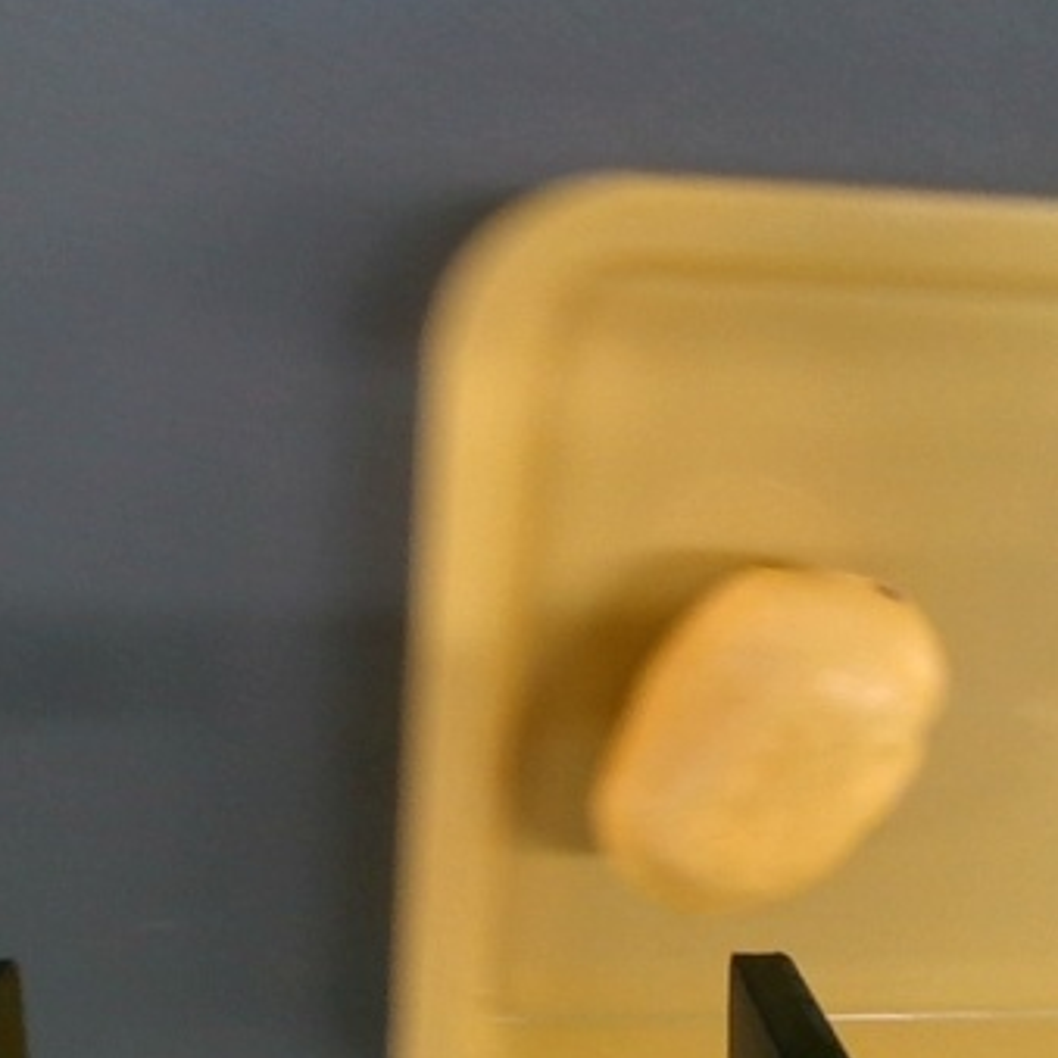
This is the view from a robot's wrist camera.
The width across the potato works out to 6.3 centimetres.
